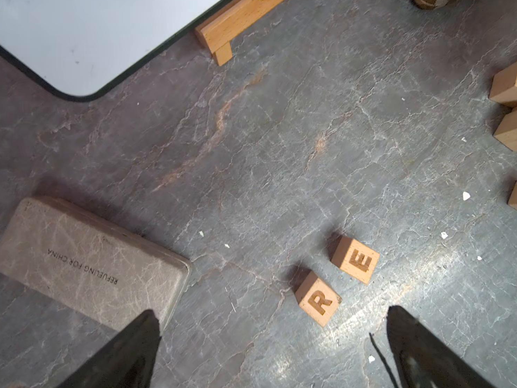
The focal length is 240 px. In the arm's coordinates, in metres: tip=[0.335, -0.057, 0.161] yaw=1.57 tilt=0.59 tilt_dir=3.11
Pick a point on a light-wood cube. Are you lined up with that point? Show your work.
Light-wood cube: pixel (318, 299)
Where the gripper would land: (269, 256)
Error right in the picture ≈ 0.045 m
Error up in the picture ≈ -0.032 m
Picture right, in the arm's axes = (cos(yaw), sin(yaw)) = (cos(1.57), sin(1.57)) = (0.001, 1.000)
Picture up, in the arm's axes = (-sin(yaw), cos(yaw)) = (-1.000, 0.001)
Move = error right × picture right + error up × picture up = 0.045 × (0.001, 1.000) + (-0.032) × (-1.000, 0.001) = (0.032, 0.045) m
Target = tip + move = (0.335, -0.057) + (0.032, 0.045) = (0.367, -0.012) m
Distance to move = √(0.032² + 0.045²) = 0.055 m
Lined up (within 0.02 m)? 0.055 ≥ 0.02, so no
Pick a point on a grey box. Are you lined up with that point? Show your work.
Grey box: pixel (74, 256)
Where the gripper would land: (269, 256)
Error right in the picture ≈ -0.174 m
Error up in the picture ≈ 0.006 m
Picture right, in the arm's axes = (cos(yaw), sin(yaw)) = (cos(1.57), sin(1.57)) = (0.001, 1.000)
Picture up, in the arm's axes = (-sin(yaw), cos(yaw)) = (-1.000, 0.001)
Move = error right × picture right + error up × picture up = -0.174 × (0.001, 1.000) + 0.006 × (-1.000, 0.001) = (-0.006, -0.174) m
Target = tip + move = (0.335, -0.057) + (-0.006, -0.174) = (0.329, -0.231) m
Distance to move = √((-0.006)² + (-0.174)²) = 0.174 m
Lined up (within 0.02 m)? 0.174 ≥ 0.02, so no
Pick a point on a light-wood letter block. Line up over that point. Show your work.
Light-wood letter block: pixel (355, 258)
Where the gripper would land: (269, 256)
Error right in the picture ≈ 0.081 m
Error up in the picture ≈ 0.002 m
Picture right, in the arm's axes = (cos(yaw), sin(yaw)) = (cos(1.57), sin(1.57)) = (0.001, 1.000)
Picture up, in the arm's axes = (-sin(yaw), cos(yaw)) = (-1.000, 0.001)
Move = error right × picture right + error up × picture up = 0.081 × (0.001, 1.000) + 0.002 × (-1.000, 0.001) = (-0.002, 0.081) m
Target = tip + move = (0.335, -0.057) + (-0.002, 0.081) = (0.333, 0.024) m
Distance to move = √((-0.002)² + 0.081²) = 0.081 m
Lined up already (within 0.02 m)? 0.081 ≥ 0.02, so no
